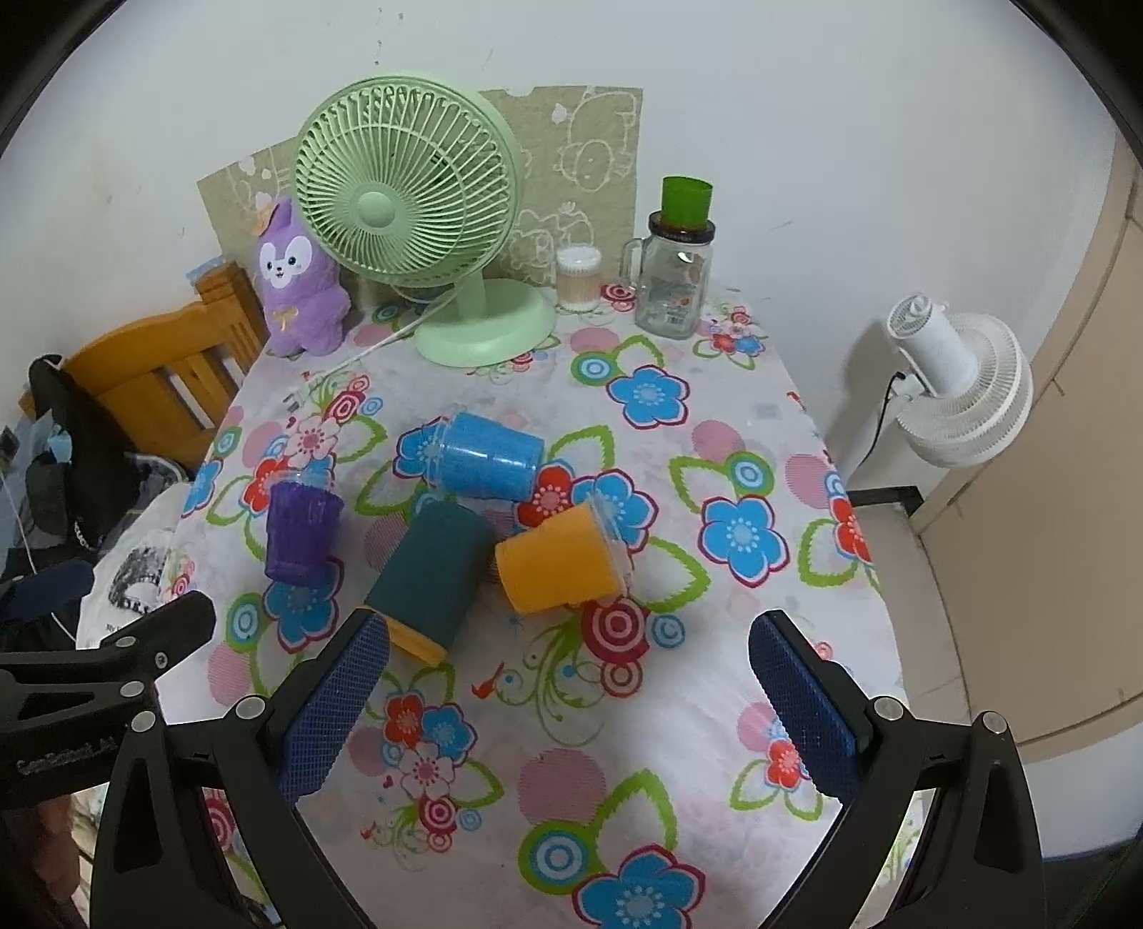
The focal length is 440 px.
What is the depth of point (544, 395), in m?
0.438
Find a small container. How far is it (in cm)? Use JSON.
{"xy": [577, 262], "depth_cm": 47.0}
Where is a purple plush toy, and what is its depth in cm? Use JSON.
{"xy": [303, 298], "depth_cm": 43.8}
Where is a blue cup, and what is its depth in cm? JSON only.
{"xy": [482, 459], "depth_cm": 32.5}
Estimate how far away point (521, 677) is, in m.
0.284
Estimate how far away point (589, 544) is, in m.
0.269
